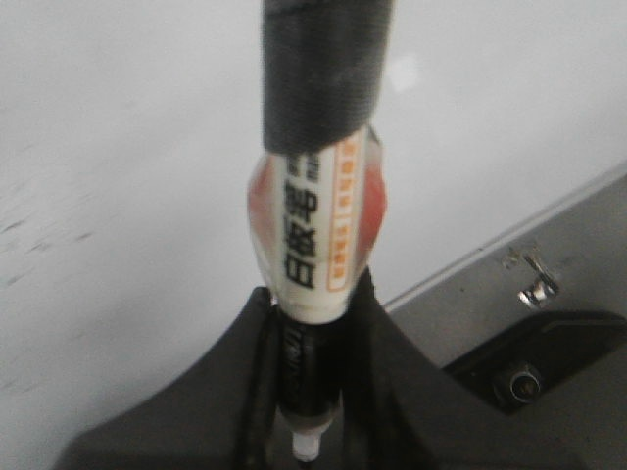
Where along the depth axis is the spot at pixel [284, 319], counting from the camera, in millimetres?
102 millimetres.
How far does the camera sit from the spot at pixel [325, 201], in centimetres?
8.3 centimetres.
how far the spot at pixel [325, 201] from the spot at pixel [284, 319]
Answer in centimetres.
3.2 centimetres.
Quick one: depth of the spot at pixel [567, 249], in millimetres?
1086 millimetres.
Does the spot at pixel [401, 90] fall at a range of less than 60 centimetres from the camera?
Yes.
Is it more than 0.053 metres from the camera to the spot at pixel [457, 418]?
Yes.
